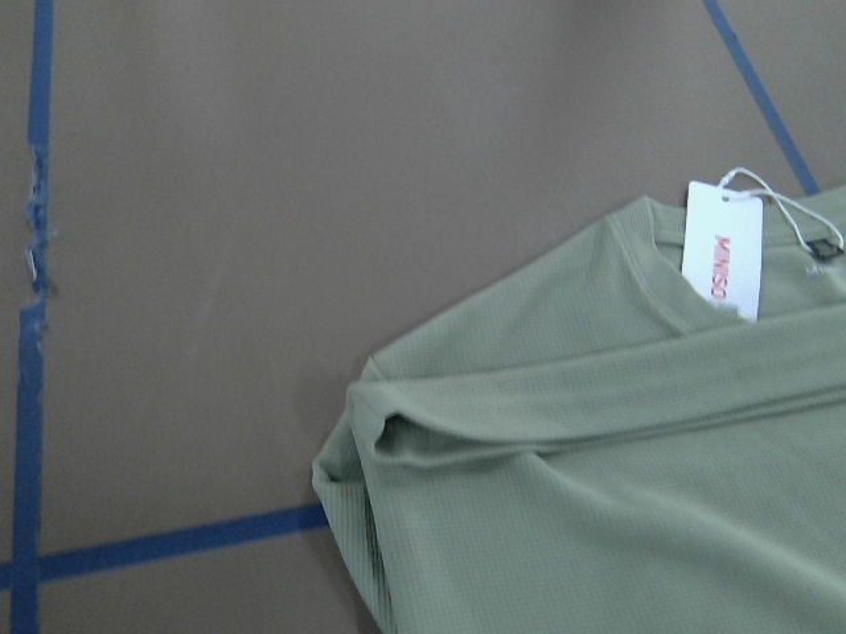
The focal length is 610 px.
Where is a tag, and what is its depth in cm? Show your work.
Position in the image: (723, 230)
Endpoints: (683, 247), (760, 254)
Apparent size = sqrt((760 - 683)^2 + (254 - 247)^2) = 77 px
Physical size ≈ 4.0 cm
Distance = focal length * physical size / apparent size = 610 * 4.0 / 77 = 31.7 cm
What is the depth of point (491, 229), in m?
0.305
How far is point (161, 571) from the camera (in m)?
0.232
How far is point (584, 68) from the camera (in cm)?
35.6
